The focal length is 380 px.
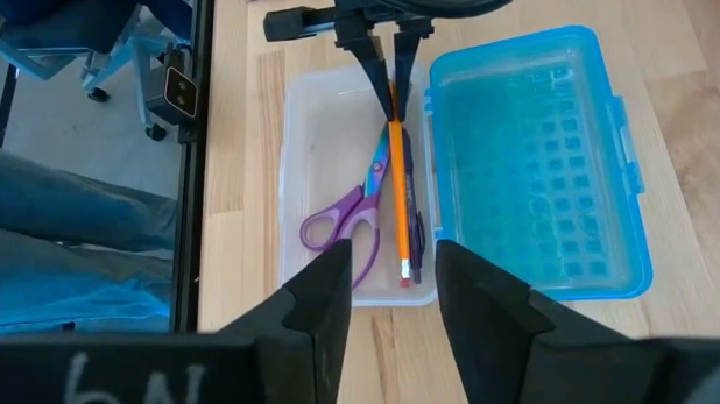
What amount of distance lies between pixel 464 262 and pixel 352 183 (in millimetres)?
267

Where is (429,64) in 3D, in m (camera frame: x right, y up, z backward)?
(0.069, 0.136, -0.375)

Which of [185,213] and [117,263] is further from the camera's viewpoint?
[117,263]

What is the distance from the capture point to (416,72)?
37.6 centimetres

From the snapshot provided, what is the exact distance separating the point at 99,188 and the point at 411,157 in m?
0.91

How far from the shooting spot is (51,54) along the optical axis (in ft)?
3.60

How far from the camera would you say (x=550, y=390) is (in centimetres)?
5.7

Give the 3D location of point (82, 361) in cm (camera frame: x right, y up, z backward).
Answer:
(-2.5, -1.5, -3.4)

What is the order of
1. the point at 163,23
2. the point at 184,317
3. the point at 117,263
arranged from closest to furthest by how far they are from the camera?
the point at 184,317, the point at 117,263, the point at 163,23

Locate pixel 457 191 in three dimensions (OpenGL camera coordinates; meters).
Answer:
(0.085, 0.009, -0.331)

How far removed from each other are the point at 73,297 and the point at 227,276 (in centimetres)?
64.5

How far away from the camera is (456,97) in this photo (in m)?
0.35

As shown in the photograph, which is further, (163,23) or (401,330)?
(163,23)

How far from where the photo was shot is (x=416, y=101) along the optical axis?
1.200 feet

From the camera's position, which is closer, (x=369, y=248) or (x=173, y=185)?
(x=369, y=248)

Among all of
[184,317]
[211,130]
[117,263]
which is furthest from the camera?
[117,263]

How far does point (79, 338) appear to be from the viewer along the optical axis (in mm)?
35

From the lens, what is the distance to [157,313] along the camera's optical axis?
101.1 cm

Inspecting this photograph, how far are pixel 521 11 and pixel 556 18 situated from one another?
3.3 cm

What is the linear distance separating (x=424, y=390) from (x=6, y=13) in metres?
1.44

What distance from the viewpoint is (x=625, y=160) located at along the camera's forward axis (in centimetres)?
30.3

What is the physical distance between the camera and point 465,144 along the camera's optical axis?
340mm

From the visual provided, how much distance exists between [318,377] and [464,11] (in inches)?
10.08
